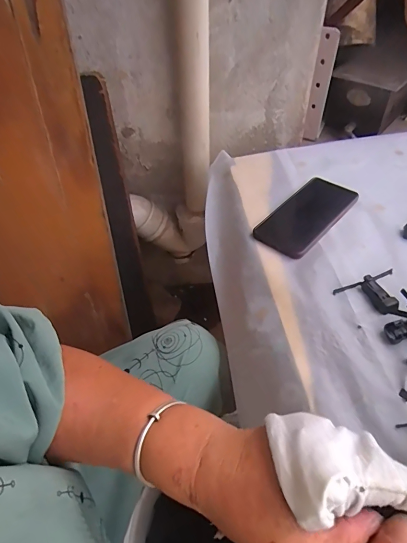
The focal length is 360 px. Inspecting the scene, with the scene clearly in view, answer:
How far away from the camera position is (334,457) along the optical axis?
0.188m

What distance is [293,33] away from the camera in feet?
1.823

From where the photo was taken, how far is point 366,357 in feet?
1.211

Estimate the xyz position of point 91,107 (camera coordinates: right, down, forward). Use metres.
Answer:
(-0.178, -0.261, 0.577)

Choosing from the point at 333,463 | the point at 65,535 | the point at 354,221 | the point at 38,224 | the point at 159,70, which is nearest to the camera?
the point at 333,463

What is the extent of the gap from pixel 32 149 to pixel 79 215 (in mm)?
132

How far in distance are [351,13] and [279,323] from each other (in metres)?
0.546

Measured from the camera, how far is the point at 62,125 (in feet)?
1.854

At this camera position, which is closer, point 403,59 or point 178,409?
point 178,409

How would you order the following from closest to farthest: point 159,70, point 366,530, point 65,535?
point 366,530
point 65,535
point 159,70

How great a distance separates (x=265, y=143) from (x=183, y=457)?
23.68 inches

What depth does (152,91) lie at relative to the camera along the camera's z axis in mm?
615

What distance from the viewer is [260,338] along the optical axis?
0.405 metres

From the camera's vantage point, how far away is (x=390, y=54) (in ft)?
2.316

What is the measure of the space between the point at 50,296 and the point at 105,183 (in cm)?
27.7

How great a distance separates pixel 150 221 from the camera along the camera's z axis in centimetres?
75.0

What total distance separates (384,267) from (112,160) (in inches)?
18.42

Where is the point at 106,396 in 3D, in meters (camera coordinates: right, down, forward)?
(-0.071, 0.091, 0.266)

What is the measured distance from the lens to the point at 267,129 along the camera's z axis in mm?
678

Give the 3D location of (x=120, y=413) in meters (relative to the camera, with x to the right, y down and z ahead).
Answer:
(-0.058, 0.099, 0.256)

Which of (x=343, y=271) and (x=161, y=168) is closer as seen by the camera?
(x=343, y=271)

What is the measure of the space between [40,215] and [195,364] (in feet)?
1.432

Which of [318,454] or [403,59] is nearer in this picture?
[318,454]
